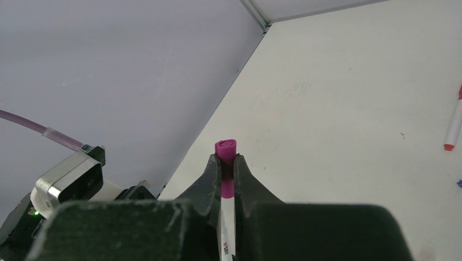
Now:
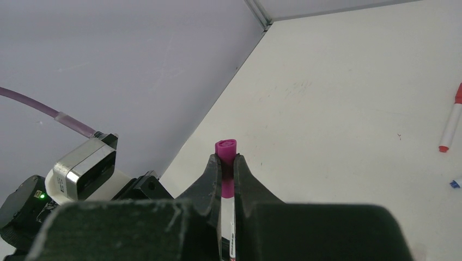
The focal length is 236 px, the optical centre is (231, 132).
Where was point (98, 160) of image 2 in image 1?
[81, 174]
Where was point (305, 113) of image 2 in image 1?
[305, 115]
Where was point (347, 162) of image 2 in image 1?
[349, 163]
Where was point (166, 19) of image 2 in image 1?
[164, 28]
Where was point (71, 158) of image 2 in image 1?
[53, 173]
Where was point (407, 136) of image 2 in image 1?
[410, 134]
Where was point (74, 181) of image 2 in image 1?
[56, 196]
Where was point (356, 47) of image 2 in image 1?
[355, 44]
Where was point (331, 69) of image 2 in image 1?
[330, 68]
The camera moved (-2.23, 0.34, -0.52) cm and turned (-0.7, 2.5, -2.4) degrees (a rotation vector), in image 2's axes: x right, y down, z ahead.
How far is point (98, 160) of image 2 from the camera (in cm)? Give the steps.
Match in image 1: (81, 174)
Lens distortion: small
Without the rotation = (81, 174) rotated by (0.7, -2.5, 2.4) degrees = (65, 166)
Parallax in x = 65 − 98 = -33 px
Pixels from centre = 65 − 231 = -166 px
Depth = (focal length × move right − pixels from centre × move ahead) / parallax = (236 × (-2.23) − (-166) × (-0.52)) / (-33) = (-526.28 − 86.32) / (-33) = -612.6 / (-33) = 18.6 cm
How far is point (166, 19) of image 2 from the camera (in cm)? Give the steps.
Match in image 1: (164, 28)
Lens distortion: small
Without the rotation = (164, 28) rotated by (0.7, -2.5, 2.4) degrees = (157, 20)
Parallax in x = 157 − 166 = -9 px, too small to triangulate
Estimated depth ≈ 64.8 cm
